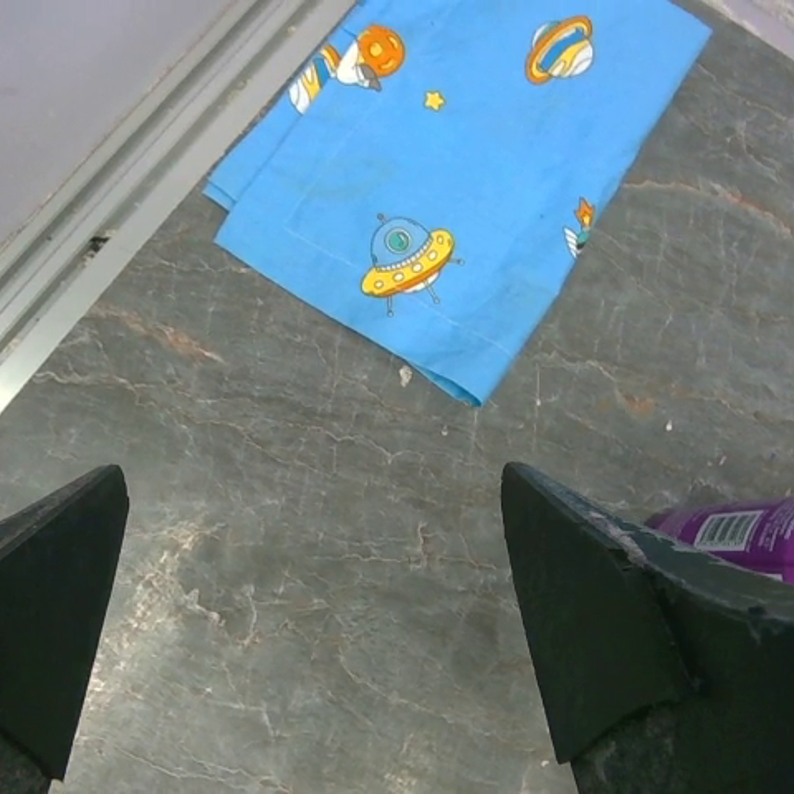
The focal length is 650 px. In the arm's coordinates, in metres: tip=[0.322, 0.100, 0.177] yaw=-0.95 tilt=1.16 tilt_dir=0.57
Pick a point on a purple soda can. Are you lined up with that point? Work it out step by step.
Purple soda can: at (786, 538)
Where the gripper would land if it went straight down: (273, 530)
Gap right in the image: about 0.181 m
Gap up in the image: about -0.010 m
Image right, in the arm's axes = (cos(yaw), sin(yaw)) = (cos(-0.95), sin(-0.95)) = (0.582, -0.813)
Image up, in the arm's axes = (-sin(yaw), cos(yaw)) = (0.813, 0.582)
Move = gap right * image right + gap up * image up = 0.181 * (0.582, -0.813) + (-0.010) * (0.813, 0.582) = (0.097, -0.153) m
Goal = tip + move = (0.322, 0.100) + (0.097, -0.153) = (0.419, -0.053) m
Length of the move = sqrt(0.097^2 + (-0.153)^2) = 0.181 m
Lined up (within 0.02 m)? 0.181 >= 0.02, so no
